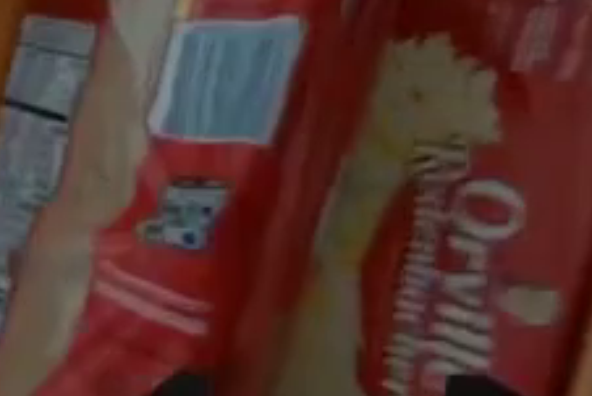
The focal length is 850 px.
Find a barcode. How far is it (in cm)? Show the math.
Position in the image: (231, 59)
Edge pixels: (223, 139), (228, 21)
Size in pixels = sqrt((228 - 223)^2 + (139 - 21)^2) = 118 px
Actual size ≈ 2.8 cm
Depth = focal length * actual size / size in pixels = 850 * 2.8 / 118 = 20.2 cm
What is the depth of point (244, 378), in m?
0.199
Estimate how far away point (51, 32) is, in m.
0.232
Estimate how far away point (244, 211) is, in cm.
18.5
